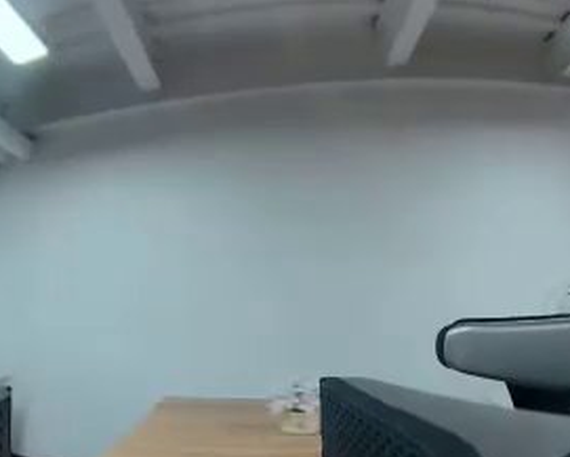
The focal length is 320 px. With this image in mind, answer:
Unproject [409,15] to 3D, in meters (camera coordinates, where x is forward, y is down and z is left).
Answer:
(1.703, -1.197, -0.787)

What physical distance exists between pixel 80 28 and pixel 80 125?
71.8 cm

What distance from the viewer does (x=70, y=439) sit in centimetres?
151.3

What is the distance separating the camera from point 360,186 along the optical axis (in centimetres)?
205.6

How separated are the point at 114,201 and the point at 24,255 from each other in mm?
811

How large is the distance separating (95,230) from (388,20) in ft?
7.792

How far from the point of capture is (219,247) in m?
1.883

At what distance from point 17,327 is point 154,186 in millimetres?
1415

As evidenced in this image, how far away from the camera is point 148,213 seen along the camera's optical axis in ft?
6.156

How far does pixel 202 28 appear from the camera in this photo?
1883mm

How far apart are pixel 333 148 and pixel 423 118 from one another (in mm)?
715

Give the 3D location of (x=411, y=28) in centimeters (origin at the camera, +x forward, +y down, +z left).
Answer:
(180.4, -117.7, -82.7)

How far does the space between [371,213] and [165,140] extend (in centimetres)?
141.5

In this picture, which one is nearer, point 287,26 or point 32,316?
point 32,316

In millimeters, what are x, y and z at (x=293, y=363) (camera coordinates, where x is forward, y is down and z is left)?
(1802, 772, -75)

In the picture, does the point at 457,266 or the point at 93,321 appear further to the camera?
the point at 457,266

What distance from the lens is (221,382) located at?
173.0cm

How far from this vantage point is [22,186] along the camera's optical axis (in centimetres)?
181.2

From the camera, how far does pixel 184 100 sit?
200.4 cm

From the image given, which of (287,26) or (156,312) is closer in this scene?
(156,312)

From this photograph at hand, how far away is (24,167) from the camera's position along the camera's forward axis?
1843 millimetres
